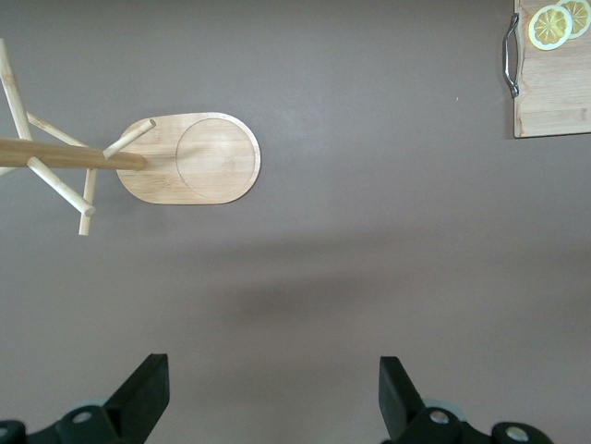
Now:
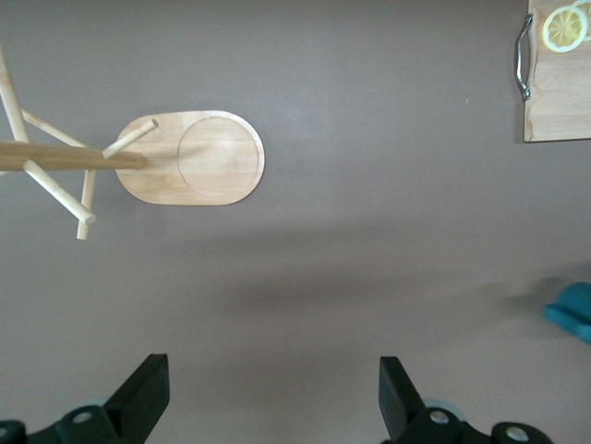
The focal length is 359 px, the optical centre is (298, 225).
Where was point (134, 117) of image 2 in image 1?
[134, 120]
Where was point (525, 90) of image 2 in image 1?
[514, 87]
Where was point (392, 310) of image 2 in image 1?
[389, 305]
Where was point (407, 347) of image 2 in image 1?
[404, 342]
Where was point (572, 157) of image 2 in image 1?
[562, 152]
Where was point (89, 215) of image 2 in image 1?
[89, 207]
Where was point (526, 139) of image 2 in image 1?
[516, 134]
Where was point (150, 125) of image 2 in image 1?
[149, 125]
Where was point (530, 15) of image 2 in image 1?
[516, 14]
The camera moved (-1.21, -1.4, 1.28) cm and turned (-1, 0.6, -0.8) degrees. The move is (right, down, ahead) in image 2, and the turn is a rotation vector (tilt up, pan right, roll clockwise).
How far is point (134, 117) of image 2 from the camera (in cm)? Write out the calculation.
Match in image 1: (134, 120)
Lens distortion: small
Without the rotation = (134, 120) rotated by (1, -0.6, 0.8) degrees = (130, 110)
Parallax in y = 110 - 117 = -7 px, too small to triangulate
Estimated depth ≈ 51.3 cm
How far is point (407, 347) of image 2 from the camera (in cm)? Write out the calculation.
Match in image 1: (404, 342)
Lens distortion: small
Without the rotation = (404, 342) rotated by (1, -0.6, 0.8) degrees = (398, 336)
Parallax in y = 336 - 347 = -11 px
Pixels from centre = 336 - 225 = 111 px
Depth = (focal length · move down - pixels from centre · move ahead) / parallax = (359 · (-1.4) - 111 · 1.28) / (-11) = (-502.6 - 142.08) / (-11) = -644.68 / (-11) = 58.6 cm
